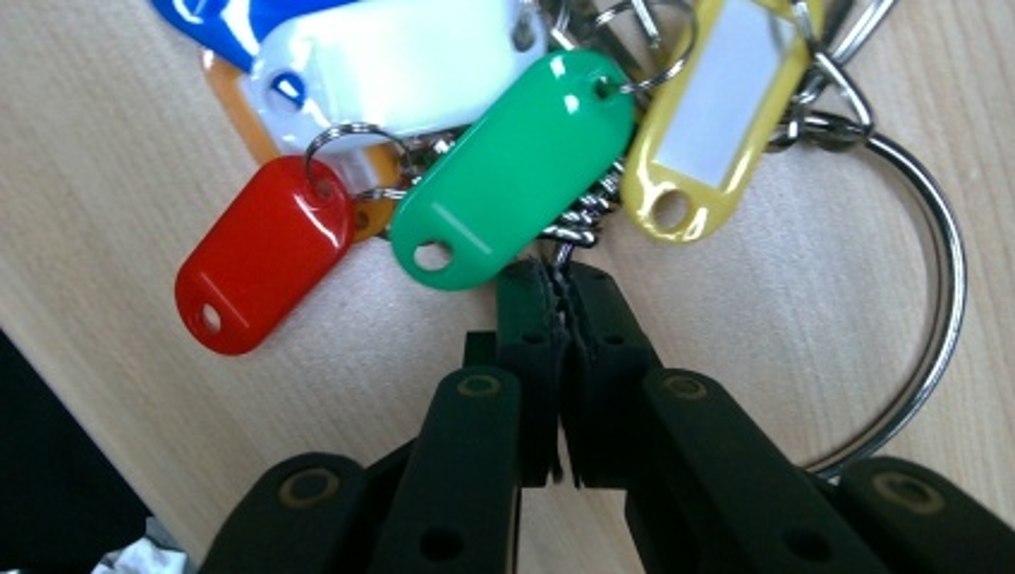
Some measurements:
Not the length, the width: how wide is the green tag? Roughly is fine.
21 mm
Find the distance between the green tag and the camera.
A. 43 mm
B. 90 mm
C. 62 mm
B
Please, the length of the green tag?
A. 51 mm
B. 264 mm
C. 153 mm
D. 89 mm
A
